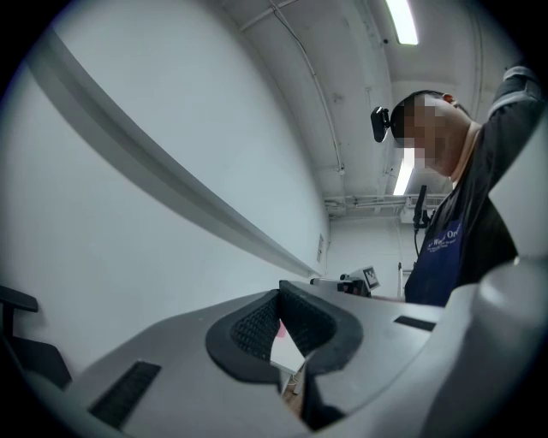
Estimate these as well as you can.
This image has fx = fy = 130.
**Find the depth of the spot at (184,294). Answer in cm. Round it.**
59 centimetres

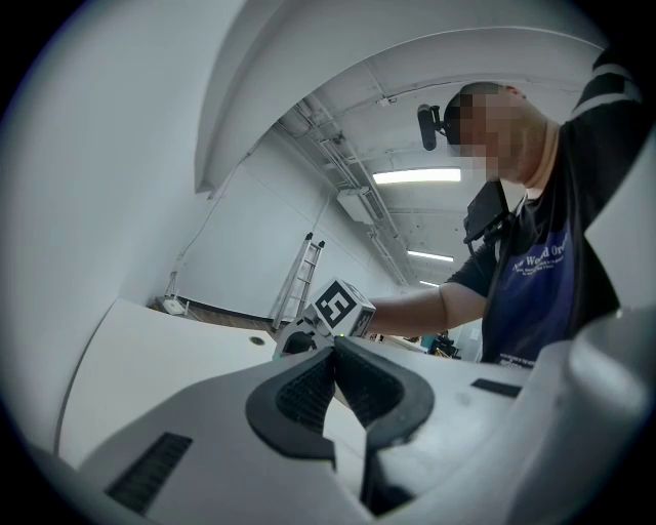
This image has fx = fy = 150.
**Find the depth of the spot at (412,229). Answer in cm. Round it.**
403 centimetres

